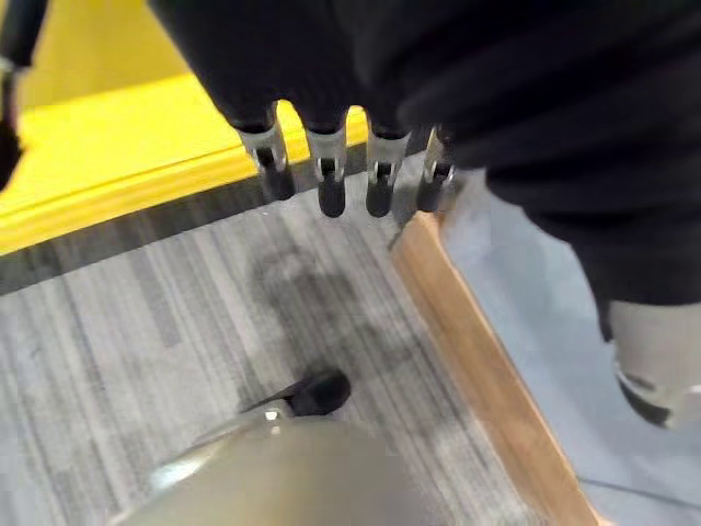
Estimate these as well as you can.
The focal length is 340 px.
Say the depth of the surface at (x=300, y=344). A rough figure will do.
About 58 cm
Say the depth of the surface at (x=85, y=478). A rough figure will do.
About 49 cm
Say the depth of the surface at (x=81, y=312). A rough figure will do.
About 55 cm
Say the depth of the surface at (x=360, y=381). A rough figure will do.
About 57 cm
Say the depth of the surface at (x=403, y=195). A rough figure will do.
About 69 cm
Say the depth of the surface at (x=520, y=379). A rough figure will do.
About 49 cm
